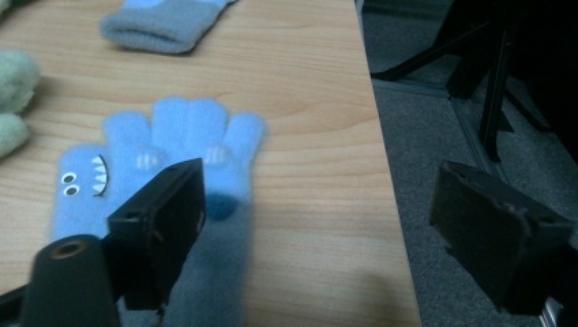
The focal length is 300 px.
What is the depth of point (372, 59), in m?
1.298
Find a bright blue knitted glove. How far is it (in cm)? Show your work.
Pixel: (161, 26)
Opposite edges: (100, 26), (210, 26)
Apparent size = 210 − 100 = 110 px
Physical size ≈ 6.8 cm
Distance from the camera = focal length × physical size / apparent size = 300 × 6.8 / 110 = 18.5 cm
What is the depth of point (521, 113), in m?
1.134
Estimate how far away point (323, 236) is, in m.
0.124
